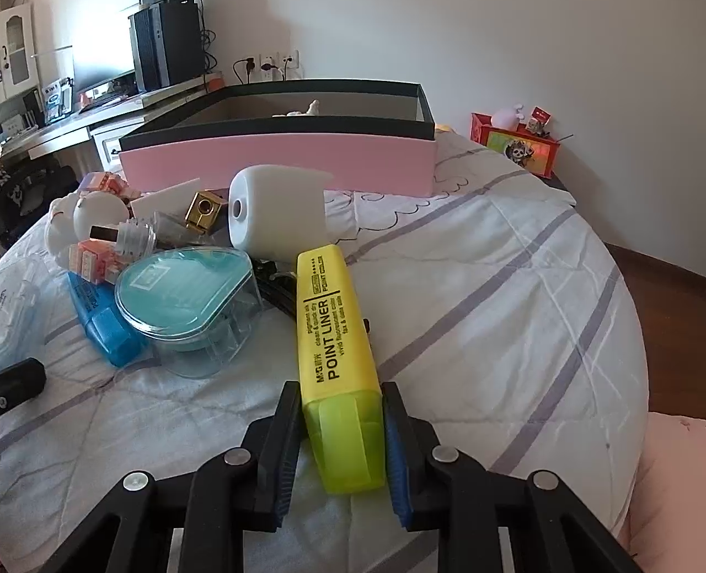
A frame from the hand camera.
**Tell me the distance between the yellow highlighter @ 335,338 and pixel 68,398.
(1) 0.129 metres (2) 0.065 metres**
1

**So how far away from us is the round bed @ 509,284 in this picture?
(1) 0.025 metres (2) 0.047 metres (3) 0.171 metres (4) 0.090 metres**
3

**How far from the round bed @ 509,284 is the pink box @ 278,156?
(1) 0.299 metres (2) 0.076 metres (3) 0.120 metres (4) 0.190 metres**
4

